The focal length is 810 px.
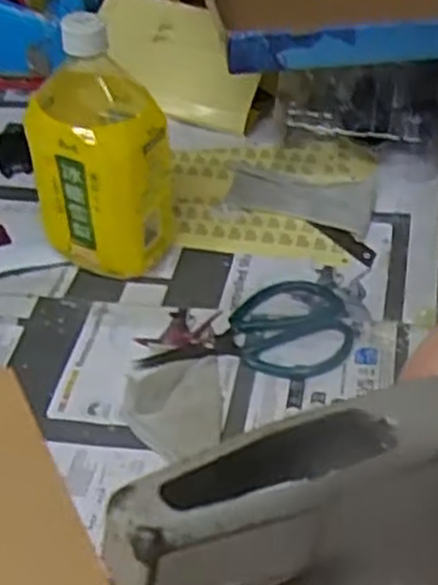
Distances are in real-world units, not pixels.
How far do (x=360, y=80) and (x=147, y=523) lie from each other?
24.56 inches

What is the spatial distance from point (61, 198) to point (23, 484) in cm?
44.4

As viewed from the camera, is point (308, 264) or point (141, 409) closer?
point (141, 409)

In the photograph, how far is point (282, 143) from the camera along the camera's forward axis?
2.585 feet

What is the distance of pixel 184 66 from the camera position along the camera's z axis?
2.726ft

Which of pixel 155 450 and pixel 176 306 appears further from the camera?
pixel 176 306

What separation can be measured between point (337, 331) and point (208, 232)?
168mm

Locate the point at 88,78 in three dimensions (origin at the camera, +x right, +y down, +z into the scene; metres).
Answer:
(-0.100, -0.164, 0.647)

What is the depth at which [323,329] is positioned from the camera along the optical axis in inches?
24.20

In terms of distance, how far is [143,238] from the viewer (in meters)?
0.654

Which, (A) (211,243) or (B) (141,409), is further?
(A) (211,243)

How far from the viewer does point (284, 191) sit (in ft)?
2.420

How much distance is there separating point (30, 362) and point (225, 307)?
6.14 inches

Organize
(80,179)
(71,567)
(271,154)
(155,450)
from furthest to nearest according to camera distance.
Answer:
(271,154) > (80,179) > (155,450) > (71,567)

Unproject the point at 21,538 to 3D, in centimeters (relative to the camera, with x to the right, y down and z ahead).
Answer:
(-4.9, 6.1, 20.2)

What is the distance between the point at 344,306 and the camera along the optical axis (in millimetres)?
629

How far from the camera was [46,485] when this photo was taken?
8.15 inches

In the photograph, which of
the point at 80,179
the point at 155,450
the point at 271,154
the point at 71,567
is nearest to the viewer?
the point at 71,567

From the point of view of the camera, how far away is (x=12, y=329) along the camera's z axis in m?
0.658

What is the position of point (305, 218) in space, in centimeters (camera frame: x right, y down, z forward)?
(7.6, -6.4, 71.1)

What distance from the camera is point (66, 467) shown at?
54.9 centimetres

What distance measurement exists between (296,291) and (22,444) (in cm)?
44.1

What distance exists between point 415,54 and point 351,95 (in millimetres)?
75
